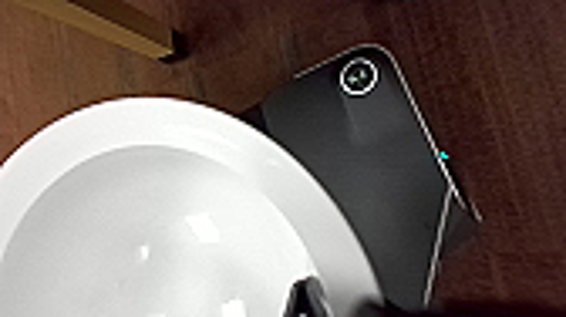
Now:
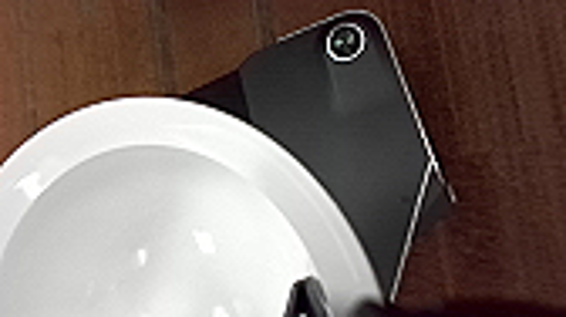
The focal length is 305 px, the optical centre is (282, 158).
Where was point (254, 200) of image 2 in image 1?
moved
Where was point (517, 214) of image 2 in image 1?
out of view
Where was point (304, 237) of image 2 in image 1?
moved
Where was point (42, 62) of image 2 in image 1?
hidden
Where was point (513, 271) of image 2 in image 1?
out of view
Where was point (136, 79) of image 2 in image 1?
hidden
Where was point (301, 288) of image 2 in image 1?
on the gripper
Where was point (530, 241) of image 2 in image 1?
out of view
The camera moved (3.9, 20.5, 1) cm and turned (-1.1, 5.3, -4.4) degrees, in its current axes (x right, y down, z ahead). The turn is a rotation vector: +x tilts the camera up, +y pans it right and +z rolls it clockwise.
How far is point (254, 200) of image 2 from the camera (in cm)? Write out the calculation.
Match in image 1: it moved, so can't triangulate
Depth by eye ~ 16.9 cm
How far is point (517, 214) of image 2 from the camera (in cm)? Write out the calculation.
Match in image 1: out of view, so can't triangulate
Depth by eye ~ 56.6 cm
